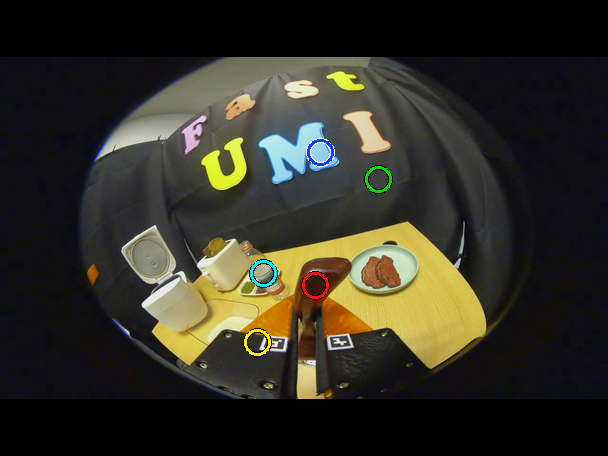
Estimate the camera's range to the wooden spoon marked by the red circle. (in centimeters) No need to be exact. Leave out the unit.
9
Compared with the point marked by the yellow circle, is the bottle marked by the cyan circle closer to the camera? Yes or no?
No
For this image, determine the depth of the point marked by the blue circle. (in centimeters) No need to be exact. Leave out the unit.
67
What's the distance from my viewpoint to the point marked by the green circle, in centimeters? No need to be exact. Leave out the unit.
66
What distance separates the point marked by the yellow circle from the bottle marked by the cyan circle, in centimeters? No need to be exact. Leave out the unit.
34
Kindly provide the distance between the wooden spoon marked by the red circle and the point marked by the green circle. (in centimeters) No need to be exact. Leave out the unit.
75
